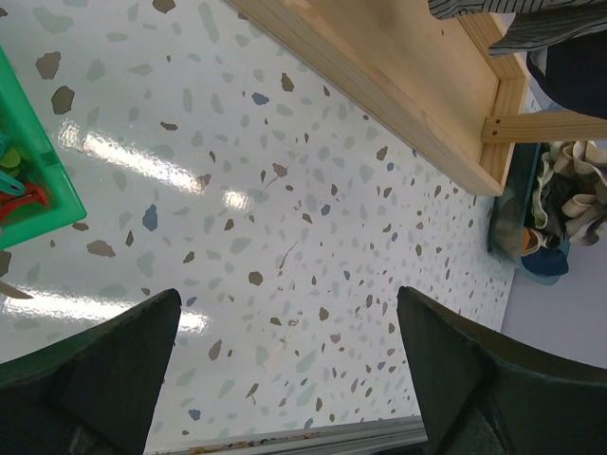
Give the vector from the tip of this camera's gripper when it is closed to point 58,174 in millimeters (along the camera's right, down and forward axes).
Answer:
(-124, -54, 44)

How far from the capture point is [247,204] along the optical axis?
0.365 metres

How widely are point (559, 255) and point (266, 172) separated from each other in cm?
69.7

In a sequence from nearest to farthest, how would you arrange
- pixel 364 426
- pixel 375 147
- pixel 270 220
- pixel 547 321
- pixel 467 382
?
pixel 467 382 < pixel 270 220 < pixel 375 147 < pixel 364 426 < pixel 547 321

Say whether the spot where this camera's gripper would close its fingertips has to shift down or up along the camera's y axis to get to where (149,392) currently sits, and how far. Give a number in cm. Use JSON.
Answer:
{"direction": "down", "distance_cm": 2.7}

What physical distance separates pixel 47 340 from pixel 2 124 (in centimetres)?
15.4

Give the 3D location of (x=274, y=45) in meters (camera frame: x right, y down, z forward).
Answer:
(-0.035, -0.183, 0.363)

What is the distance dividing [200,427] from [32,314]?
189mm

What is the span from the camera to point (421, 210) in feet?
1.879

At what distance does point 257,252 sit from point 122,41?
0.214 m

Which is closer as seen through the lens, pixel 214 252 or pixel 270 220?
pixel 214 252

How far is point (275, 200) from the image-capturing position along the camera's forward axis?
386 mm

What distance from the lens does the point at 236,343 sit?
1.232 feet

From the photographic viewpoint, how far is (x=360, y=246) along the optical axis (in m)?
0.486

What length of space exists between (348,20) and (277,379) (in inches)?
16.36

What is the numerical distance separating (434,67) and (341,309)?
14.74 inches

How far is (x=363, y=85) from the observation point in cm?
40.1

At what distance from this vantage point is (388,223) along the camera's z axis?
1.706 ft

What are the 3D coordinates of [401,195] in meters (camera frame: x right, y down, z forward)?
(0.133, -0.050, 0.533)

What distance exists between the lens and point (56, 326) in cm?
26.9

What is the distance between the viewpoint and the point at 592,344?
74.1 cm

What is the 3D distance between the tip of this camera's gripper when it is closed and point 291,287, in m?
0.270

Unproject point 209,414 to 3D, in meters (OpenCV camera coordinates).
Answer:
(-0.100, 0.183, 0.364)

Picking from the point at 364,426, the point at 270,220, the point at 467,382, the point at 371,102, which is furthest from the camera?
the point at 364,426

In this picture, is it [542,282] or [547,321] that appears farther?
[547,321]

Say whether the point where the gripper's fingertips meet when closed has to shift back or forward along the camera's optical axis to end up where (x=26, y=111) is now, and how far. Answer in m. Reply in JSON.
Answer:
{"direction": "forward", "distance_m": 0.033}

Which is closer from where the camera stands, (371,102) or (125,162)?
(125,162)
